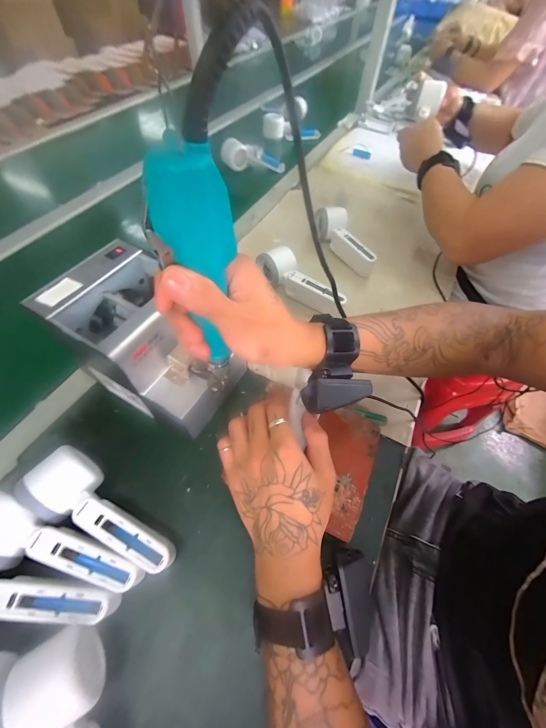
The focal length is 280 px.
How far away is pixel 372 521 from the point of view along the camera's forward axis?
31.8 cm

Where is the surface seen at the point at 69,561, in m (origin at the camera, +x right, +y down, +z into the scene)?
(-0.181, 0.176, 0.252)

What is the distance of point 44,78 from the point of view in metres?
0.970

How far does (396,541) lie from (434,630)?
0.097m

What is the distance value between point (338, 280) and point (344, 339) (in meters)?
0.310

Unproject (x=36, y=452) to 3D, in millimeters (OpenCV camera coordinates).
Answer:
(-265, 99, 317)

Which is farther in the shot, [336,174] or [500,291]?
[336,174]

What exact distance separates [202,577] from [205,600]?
19 mm

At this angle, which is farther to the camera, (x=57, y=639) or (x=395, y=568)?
(x=395, y=568)

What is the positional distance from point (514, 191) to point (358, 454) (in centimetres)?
45.0

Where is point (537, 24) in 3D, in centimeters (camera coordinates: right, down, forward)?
(89.9, -115.2, 96.1)

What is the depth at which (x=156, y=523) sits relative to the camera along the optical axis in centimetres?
30.6

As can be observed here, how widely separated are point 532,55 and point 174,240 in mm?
1608

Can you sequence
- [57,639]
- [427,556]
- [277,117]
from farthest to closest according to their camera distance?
[277,117]
[427,556]
[57,639]

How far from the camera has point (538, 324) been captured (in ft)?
0.864

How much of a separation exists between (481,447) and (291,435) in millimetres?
1157

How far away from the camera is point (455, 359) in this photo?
29.5 centimetres

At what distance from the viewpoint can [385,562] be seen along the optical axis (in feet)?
1.337

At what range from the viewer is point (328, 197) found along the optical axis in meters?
0.674

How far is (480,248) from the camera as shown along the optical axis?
0.471 m

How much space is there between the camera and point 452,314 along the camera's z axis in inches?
11.44

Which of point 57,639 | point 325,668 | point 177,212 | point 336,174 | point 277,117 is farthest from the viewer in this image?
point 277,117

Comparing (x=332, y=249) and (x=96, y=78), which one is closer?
(x=332, y=249)
